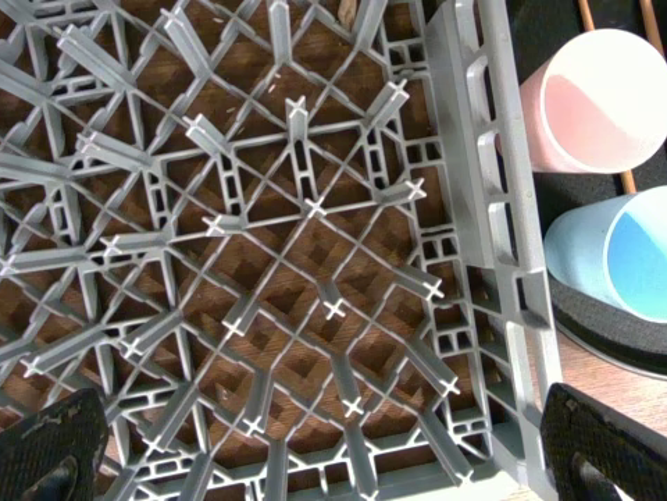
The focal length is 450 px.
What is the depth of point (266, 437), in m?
0.322
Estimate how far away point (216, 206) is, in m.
0.311
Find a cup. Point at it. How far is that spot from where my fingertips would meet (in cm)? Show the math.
Where the fingertips would meet: pixel (322, 411), depth ≈ 9.5 cm
Cup: pixel (639, 248), depth ≈ 29.7 cm
Ahead = object depth - fingertip depth = 29.7 - 9.5 = 20.2 cm
Right of the fingertips ≈ 20.8 cm
Down from the fingertips ≈ -3.6 cm
Straight-line distance = √(ahead² + right² + down²) = √(20.2² + 20.8² + (-3.6)²) = 29.2 cm
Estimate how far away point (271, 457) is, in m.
0.309
